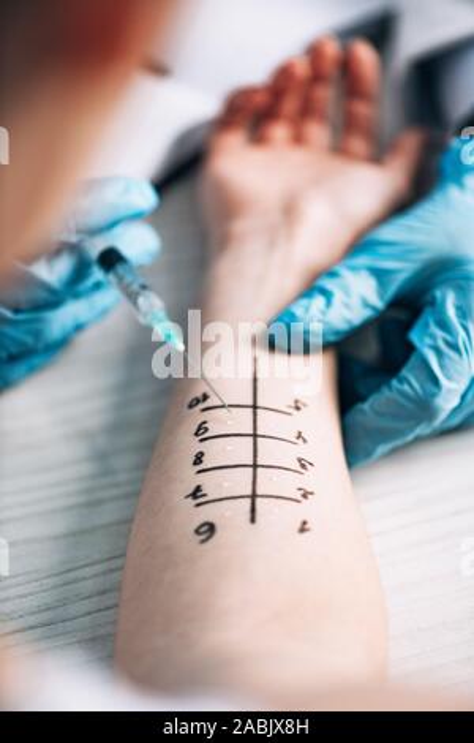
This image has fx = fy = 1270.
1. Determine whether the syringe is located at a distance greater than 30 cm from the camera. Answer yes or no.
yes
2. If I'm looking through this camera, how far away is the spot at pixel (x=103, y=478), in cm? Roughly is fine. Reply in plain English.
Seen from the camera, the spot at pixel (x=103, y=478) lies at a depth of 45 cm.
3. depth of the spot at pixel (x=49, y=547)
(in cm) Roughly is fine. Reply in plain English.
The camera's distance to the spot at pixel (x=49, y=547) comes out to 42 cm.
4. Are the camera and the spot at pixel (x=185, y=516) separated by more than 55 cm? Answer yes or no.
no
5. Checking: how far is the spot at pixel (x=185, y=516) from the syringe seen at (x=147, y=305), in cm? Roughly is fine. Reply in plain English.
The Euclidean distance from the spot at pixel (x=185, y=516) to the syringe seen at (x=147, y=305) measures 10 cm.
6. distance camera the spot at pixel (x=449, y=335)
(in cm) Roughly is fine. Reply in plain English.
Relative to the camera, the spot at pixel (x=449, y=335) sits at a depth of 44 cm.
